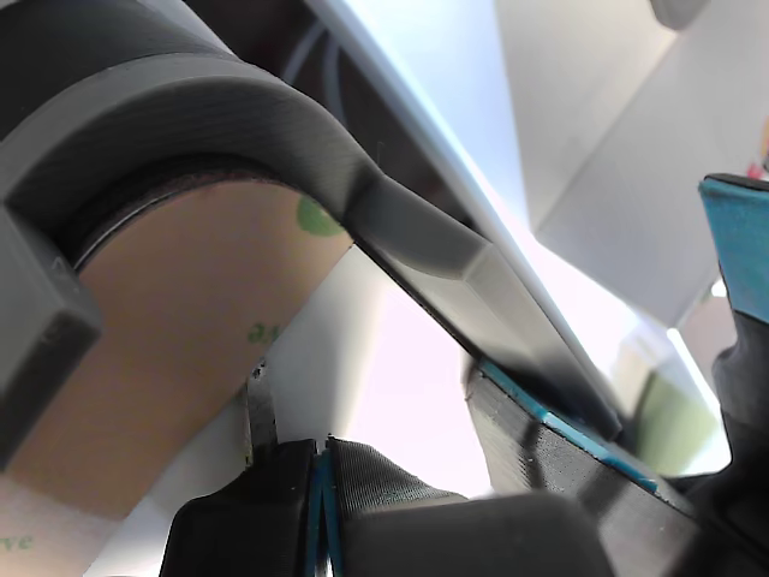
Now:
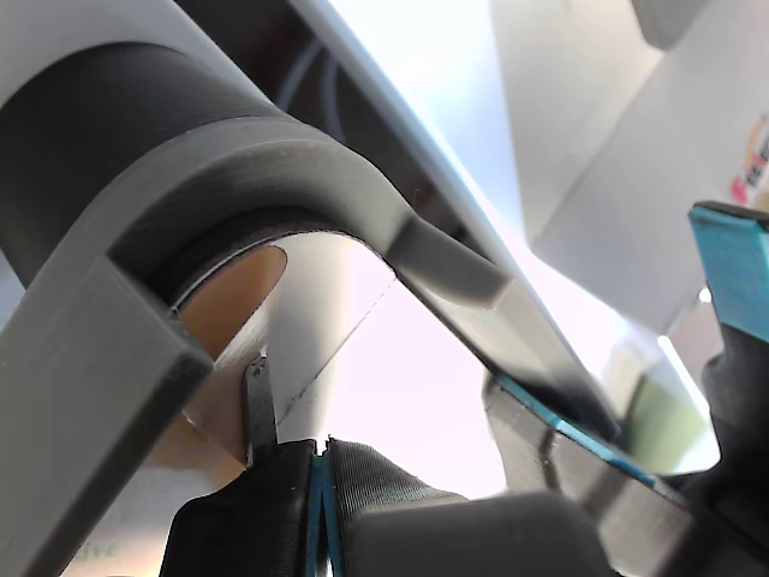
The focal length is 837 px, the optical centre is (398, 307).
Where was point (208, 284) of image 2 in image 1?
[116, 237]
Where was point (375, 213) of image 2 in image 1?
[330, 166]
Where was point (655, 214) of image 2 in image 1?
[666, 200]
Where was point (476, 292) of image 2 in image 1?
[445, 259]
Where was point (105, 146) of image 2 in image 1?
[25, 89]
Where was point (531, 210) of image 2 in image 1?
[535, 194]
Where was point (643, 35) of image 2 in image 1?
[654, 13]
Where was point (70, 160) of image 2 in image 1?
out of view
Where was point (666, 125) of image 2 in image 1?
[678, 107]
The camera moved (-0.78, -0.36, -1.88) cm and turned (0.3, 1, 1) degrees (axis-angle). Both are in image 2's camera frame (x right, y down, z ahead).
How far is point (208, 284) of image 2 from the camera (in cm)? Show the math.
Same point in image 1: (116, 237)
Lens distortion: too large to triangulate
Depth by eye ≈ 10.2 cm
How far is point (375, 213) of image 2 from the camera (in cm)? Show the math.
Same point in image 1: (330, 166)
Lens distortion: small
Without the rotation = (330, 166) rotated by (-0.3, -1, -1) degrees = (313, 172)
Disparity in x = 313 - 375 = -62 px
Pixels from centre = 313 - 398 = -85 px
Depth = (focal length × move right - pixels from centre × move ahead) / disparity = (837 × (-0.78) - (-85) × (-1.88)) / (-62) = (-652.86 - 159.8) / (-62) = -812.66 / (-62) = 13.1 cm
